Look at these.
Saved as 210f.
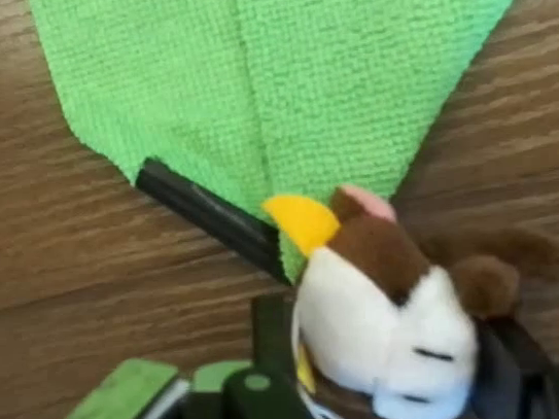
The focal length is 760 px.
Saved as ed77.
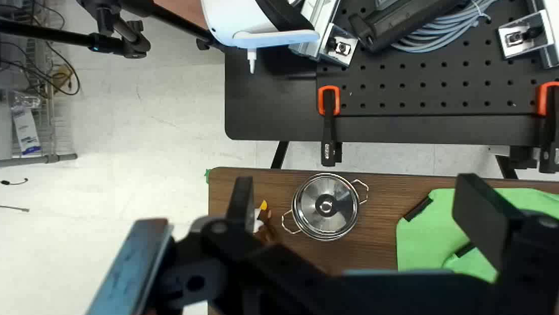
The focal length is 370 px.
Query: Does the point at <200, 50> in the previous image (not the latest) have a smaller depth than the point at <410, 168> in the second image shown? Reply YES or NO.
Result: YES
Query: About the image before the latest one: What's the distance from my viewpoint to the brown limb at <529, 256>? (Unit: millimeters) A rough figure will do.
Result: 177 millimetres
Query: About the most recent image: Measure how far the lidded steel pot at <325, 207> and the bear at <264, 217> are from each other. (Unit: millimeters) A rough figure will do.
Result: 109 millimetres
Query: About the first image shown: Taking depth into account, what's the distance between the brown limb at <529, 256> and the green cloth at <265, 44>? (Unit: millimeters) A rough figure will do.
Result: 83 millimetres
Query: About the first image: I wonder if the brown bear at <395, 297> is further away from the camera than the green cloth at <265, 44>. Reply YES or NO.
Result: NO
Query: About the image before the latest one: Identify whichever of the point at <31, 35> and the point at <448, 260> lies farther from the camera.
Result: The point at <31, 35>
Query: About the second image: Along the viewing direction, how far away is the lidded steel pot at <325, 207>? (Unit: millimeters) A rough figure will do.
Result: 552 millimetres
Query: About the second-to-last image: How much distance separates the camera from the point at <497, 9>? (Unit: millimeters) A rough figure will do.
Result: 189 millimetres
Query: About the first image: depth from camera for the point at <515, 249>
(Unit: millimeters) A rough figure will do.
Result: 177 millimetres
